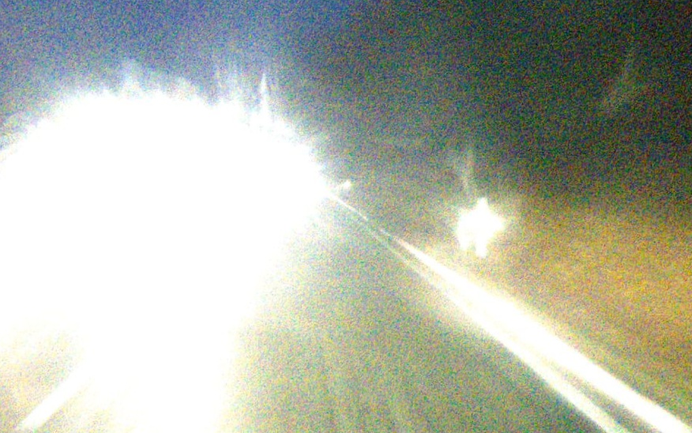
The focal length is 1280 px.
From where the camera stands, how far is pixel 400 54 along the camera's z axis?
68255mm

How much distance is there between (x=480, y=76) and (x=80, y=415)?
39.4m

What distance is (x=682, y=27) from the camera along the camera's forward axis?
22.7 meters

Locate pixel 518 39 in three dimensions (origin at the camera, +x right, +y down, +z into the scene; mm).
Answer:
(5318, -5193, 39186)

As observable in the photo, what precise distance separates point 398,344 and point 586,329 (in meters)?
1.73

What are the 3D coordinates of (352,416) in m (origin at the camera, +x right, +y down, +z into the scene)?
(0.04, 1.20, 8.07)

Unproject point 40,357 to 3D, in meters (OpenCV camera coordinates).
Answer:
(-2.48, 1.09, 10.37)

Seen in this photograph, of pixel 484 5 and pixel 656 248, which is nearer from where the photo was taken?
pixel 656 248

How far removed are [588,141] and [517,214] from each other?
5.01 meters

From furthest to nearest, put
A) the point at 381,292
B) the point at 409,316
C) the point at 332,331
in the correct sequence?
the point at 381,292 → the point at 409,316 → the point at 332,331

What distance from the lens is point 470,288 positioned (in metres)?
16.9

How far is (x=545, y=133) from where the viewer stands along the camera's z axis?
33.9 meters

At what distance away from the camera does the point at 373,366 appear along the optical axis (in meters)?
10.2

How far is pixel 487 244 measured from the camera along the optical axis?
23211mm

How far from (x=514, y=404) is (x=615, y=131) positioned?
20.0m

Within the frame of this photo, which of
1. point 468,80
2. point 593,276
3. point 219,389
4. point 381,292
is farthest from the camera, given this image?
point 468,80

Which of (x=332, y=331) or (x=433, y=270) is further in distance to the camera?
(x=433, y=270)

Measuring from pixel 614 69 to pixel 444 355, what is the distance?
19764 mm

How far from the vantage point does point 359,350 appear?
11.0 meters

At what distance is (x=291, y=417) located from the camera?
26.5 ft

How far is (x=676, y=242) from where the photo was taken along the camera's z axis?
13.5 metres

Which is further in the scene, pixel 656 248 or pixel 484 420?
pixel 656 248

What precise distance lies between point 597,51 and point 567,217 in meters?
10.8
